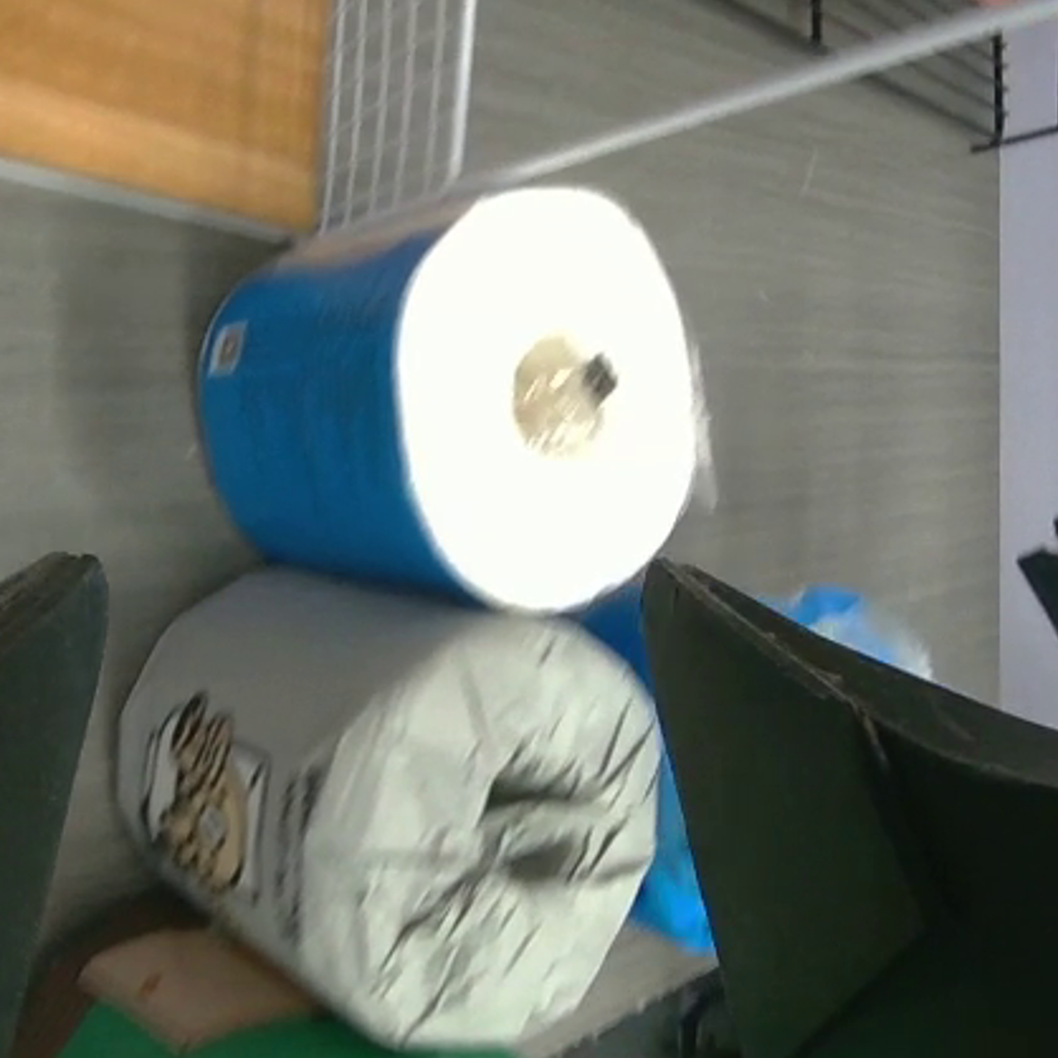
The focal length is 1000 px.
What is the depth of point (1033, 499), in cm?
66.7
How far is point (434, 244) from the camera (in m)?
0.228
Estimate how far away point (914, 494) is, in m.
0.583
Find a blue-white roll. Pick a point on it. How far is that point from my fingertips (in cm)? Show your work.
Where the fingertips would meet: pixel (372, 588), depth ~ 14.9 cm
Blue-white roll: pixel (451, 398), depth ~ 23.0 cm
Forward = object depth - fingertip depth = 23.0 - 14.9 = 8.1 cm
Right of the fingertips ~ 1.6 cm
Down from the fingertips ~ -3.4 cm
Straight-line distance = sqrt(forward**2 + right**2 + down**2) = sqrt(8.1**2 + 1.6**2 + (-3.4)**2) = 8.9 cm
